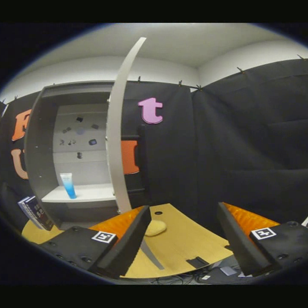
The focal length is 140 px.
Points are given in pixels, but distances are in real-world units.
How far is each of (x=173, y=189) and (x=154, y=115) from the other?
80.2cm

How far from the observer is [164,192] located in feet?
4.029

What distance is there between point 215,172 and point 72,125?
48.49 inches

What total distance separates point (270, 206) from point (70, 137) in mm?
1501

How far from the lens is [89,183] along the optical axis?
82.4 centimetres

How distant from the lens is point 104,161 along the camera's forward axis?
0.869 metres

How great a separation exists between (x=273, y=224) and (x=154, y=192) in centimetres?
118.8

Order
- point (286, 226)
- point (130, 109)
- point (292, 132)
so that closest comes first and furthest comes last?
point (286, 226) → point (292, 132) → point (130, 109)

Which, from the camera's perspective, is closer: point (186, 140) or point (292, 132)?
point (292, 132)

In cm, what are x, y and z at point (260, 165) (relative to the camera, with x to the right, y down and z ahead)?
(77.5, 9.1, 81.5)

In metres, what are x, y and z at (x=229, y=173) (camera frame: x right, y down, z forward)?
(0.630, 0.187, 1.040)

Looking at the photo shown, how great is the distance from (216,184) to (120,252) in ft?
4.108

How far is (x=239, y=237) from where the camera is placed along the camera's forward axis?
0.066 metres

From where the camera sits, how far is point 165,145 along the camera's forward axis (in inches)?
49.41

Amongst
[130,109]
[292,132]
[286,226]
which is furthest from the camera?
[130,109]

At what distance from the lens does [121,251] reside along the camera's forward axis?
2.60 inches

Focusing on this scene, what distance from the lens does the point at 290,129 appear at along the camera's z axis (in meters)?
0.601

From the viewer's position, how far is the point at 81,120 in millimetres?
808

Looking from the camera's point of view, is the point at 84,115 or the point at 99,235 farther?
the point at 84,115

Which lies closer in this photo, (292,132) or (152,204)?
(292,132)

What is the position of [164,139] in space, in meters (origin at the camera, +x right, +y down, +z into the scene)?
(0.091, -0.148, 1.253)

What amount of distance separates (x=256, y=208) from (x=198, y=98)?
1.339 meters

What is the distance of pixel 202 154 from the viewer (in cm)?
128.1
